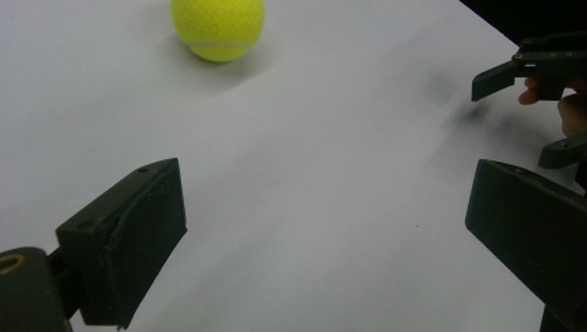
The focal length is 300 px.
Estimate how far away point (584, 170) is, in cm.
31.3
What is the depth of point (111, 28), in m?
0.226
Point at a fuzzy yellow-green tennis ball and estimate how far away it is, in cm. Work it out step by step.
Pixel: (219, 24)
Edges: (177, 31), (260, 31)
Apparent size = 260 − 177 = 83 px
Real size ≈ 5.7 cm
Distance from the camera = focal length × real size / apparent size = 300 × 5.7 / 83 = 20.6 cm
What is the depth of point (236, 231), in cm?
18.4
